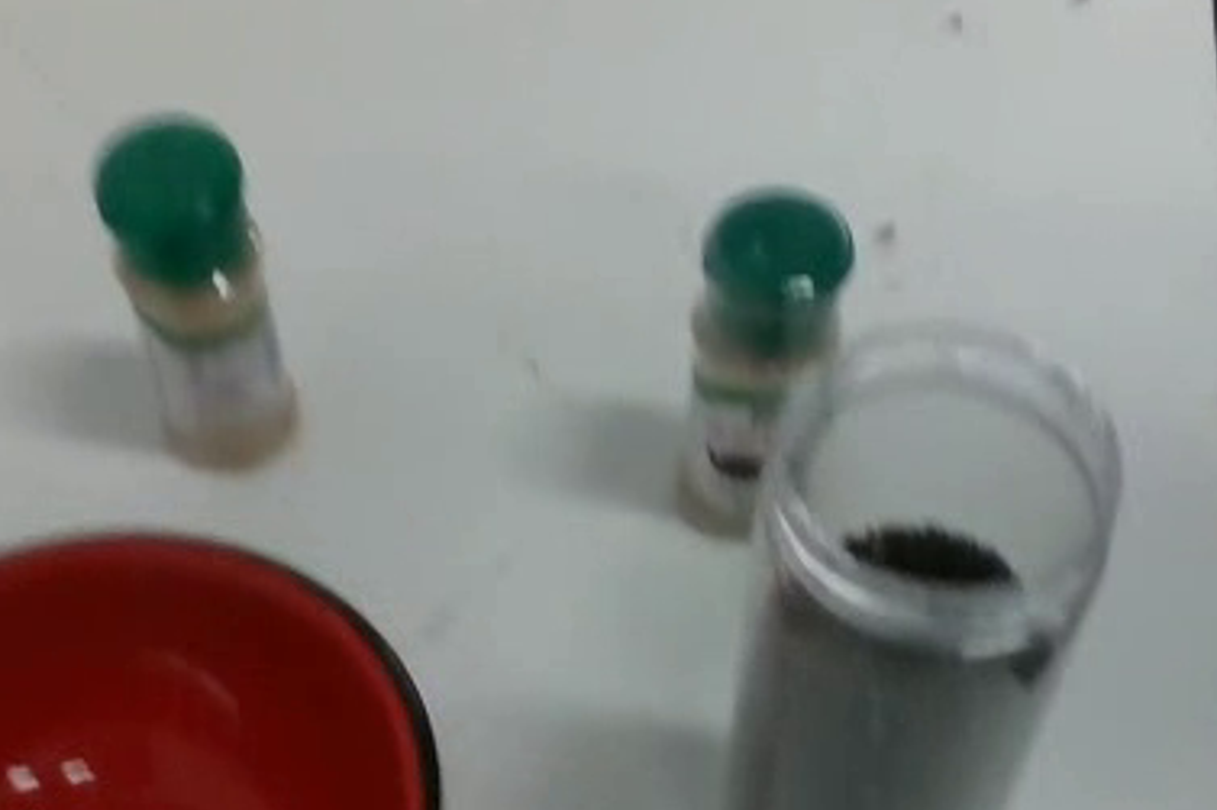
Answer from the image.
### Not the length, the width: how wide is the jar seen at (169, 185)? No need to be exact.
That'd be about 3 centimetres.

